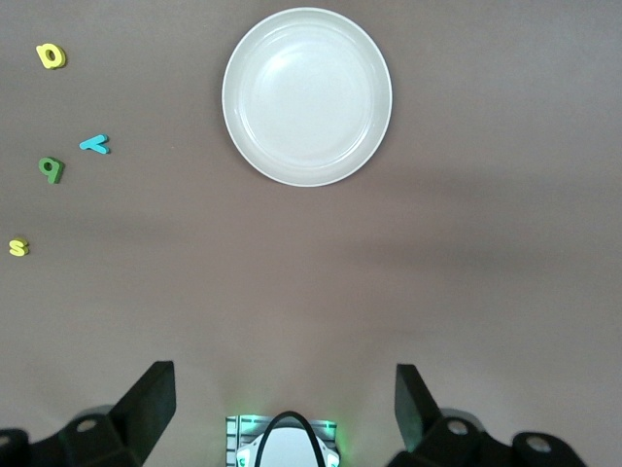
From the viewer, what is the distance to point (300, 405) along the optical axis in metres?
0.647

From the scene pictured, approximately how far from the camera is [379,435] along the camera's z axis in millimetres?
675

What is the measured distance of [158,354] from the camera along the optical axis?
0.604 metres

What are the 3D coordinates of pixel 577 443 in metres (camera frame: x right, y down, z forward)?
(0.482, 0.380, 0.681)

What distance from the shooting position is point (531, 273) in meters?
0.548

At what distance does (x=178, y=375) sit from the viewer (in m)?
0.621

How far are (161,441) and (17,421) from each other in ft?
0.819

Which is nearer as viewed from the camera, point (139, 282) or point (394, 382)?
point (139, 282)

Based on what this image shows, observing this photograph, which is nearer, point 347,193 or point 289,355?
point 347,193

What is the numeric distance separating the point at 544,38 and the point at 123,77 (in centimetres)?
49.7

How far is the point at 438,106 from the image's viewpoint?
460 millimetres

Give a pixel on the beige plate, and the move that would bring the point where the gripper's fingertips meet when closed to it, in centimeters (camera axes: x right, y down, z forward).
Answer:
(307,96), offset (0.4, -22.6, 28.8)

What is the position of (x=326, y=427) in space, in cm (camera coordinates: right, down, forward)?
(2.2, 34.4, 66.9)

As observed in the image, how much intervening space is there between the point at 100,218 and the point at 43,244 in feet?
0.323

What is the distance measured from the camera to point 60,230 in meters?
0.521

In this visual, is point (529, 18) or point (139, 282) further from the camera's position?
point (139, 282)

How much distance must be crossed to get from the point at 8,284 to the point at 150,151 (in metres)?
0.312

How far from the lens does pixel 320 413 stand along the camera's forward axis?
0.654 meters
